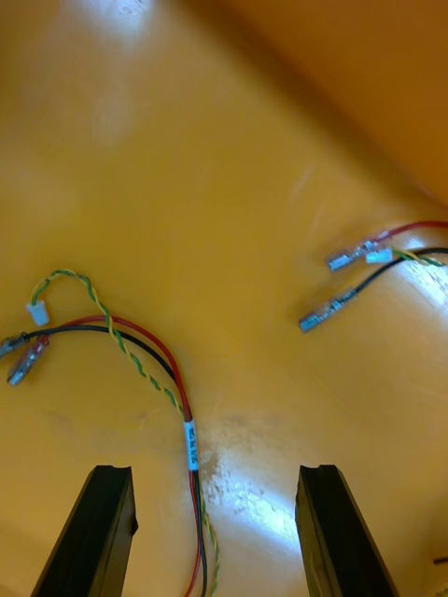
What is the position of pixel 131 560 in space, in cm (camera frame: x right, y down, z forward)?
(-4.1, 12.7, 17.7)

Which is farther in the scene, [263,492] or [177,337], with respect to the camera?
[263,492]

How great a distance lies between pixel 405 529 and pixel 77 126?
21.1 cm

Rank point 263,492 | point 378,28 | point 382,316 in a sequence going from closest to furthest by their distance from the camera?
point 378,28 < point 382,316 < point 263,492

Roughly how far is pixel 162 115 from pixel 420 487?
179mm

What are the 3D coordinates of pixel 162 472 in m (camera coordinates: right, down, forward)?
(-0.023, 0.076, 0.160)

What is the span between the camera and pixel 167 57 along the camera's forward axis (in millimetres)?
112

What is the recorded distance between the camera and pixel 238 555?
17.3 cm

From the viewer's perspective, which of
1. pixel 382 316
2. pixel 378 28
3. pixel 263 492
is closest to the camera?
pixel 378 28

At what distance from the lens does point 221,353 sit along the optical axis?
0.141 metres

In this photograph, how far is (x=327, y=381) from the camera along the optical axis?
0.468 ft

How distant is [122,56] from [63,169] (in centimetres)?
4.0

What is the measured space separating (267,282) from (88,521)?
89 mm

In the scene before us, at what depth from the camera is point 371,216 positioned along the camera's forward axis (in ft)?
0.405

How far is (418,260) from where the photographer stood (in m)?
0.123

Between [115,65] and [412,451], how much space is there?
0.180 metres

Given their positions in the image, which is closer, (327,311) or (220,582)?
(327,311)

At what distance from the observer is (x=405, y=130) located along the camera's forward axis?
0.378 ft

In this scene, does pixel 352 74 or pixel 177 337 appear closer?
pixel 352 74

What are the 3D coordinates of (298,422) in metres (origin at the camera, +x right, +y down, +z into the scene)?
(0.033, 0.050, 0.149)

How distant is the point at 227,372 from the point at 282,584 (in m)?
0.120

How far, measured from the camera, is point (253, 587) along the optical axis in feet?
0.589

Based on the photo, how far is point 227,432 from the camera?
0.152 meters
